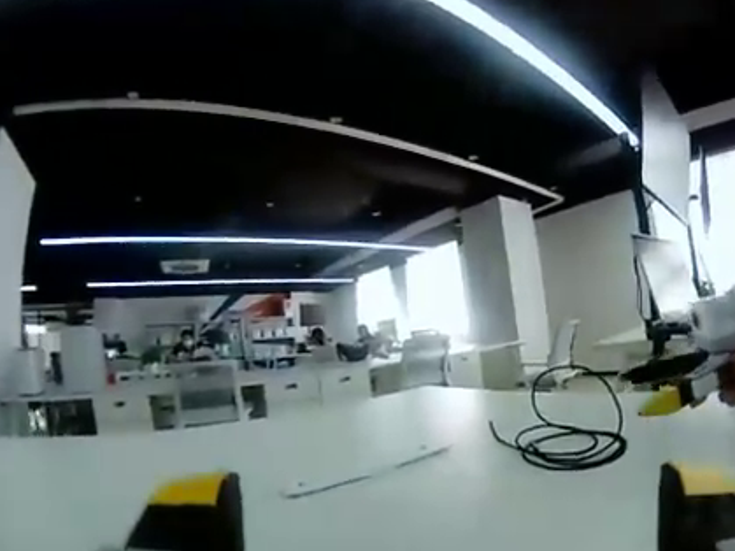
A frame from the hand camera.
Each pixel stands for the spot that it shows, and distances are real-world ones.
A straight line from pixel column 478, row 371 to pixel column 656, row 306 would be 2.7 m long.
From pixel column 655, row 483 to pixel column 162, row 464 it is 0.8 m.
Looking at pixel column 339, row 151 and pixel column 656, row 306, the camera sits closer to pixel column 656, row 306.
